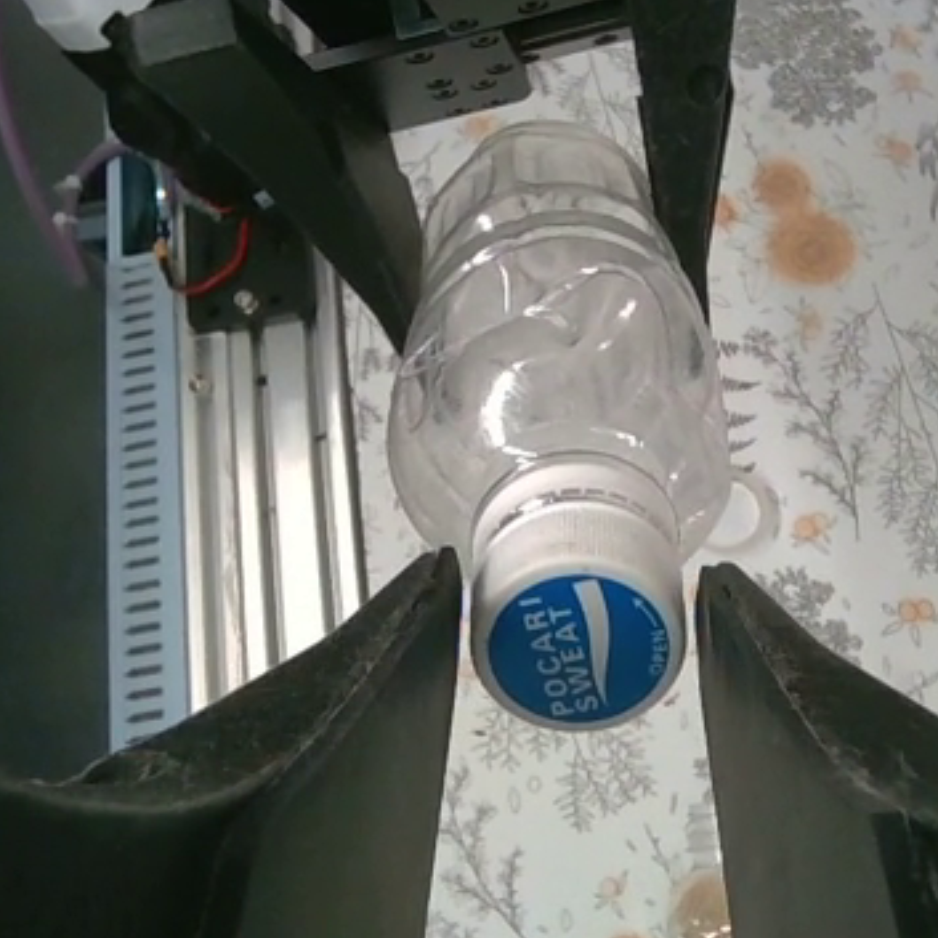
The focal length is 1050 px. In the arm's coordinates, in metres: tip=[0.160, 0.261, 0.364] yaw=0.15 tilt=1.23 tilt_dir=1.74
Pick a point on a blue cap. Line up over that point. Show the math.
Blue cap: at (577, 628)
Spot straight below the gripper: (574, 581)
Gap right in the picture ~ 0.001 m
Gap up in the picture ~ -0.008 m
Picture right, in the arm's axes = (cos(yaw), sin(yaw)) = (cos(0.15), sin(0.15)) = (0.989, 0.149)
Picture up, in the arm's axes = (-sin(yaw), cos(yaw)) = (-0.149, 0.989)
Move = gap right * picture right + gap up * picture up = 0.001 * (0.989, 0.149) + (-0.008) * (-0.149, 0.989) = (0.002, -0.008) m
Goal = tip + move = (0.160, 0.261) + (0.002, -0.008) = (0.162, 0.253) m
Distance to move = sqrt(0.002**2 + (-0.008)**2) = 0.008 m
Lined up before moving (within 0.02 m)? 0.008 < 0.02, so yes
